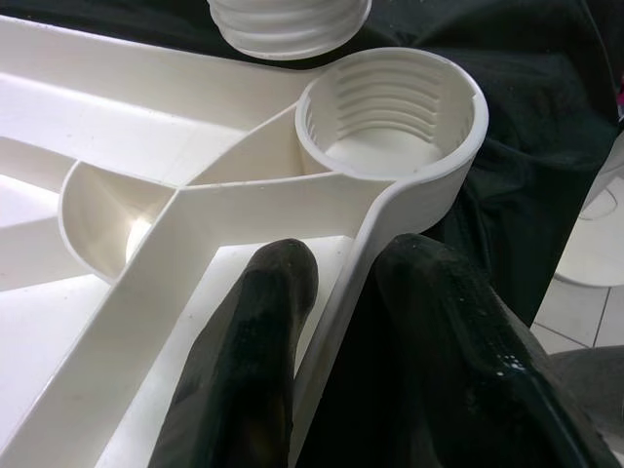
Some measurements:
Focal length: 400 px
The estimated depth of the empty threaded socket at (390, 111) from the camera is 0.143 m.
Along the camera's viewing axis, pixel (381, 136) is 0.140 m out.
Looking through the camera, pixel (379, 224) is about 0.097 m away.
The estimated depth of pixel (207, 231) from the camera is 0.127 m.
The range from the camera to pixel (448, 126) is 0.139 m.
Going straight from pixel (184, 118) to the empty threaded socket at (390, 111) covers 0.096 m.
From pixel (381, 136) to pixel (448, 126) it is 0.023 m.
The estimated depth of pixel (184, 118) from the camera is 0.181 m.
